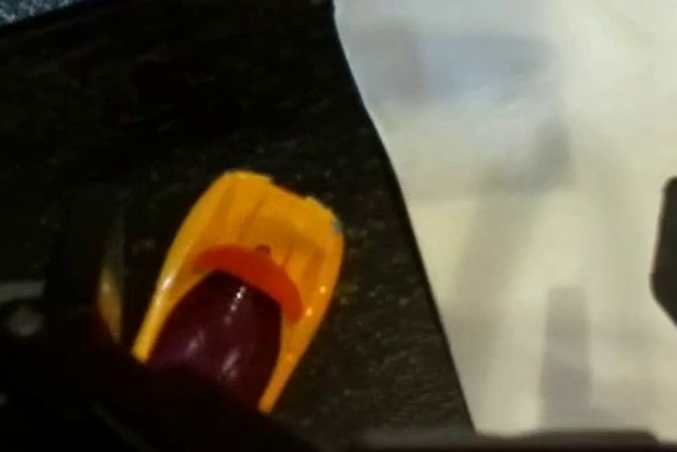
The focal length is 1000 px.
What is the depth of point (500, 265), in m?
0.197
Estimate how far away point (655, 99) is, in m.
0.199
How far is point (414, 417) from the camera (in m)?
0.196
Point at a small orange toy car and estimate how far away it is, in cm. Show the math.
Pixel: (255, 254)
Edges: (168, 255), (322, 317)
Span in the image = √((322 - 168)² + (317 - 255)²) = 166 px
Physical span ≈ 3.0 cm
Distance from the camera = focal length × physical span / span in the image = 1000 × 3.0 / 166 = 18.1 cm
